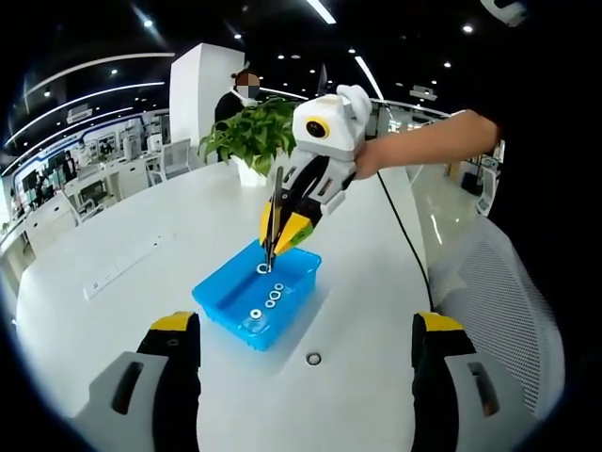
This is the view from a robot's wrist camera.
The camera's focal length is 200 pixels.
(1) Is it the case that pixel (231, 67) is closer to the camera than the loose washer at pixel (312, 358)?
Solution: No
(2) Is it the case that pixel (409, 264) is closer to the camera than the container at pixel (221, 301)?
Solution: No
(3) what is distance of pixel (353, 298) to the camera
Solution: About 29.5 centimetres
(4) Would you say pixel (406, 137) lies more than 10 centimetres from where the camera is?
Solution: Yes
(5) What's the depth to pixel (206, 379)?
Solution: About 16.4 centimetres
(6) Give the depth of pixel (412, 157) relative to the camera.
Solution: About 24.9 centimetres
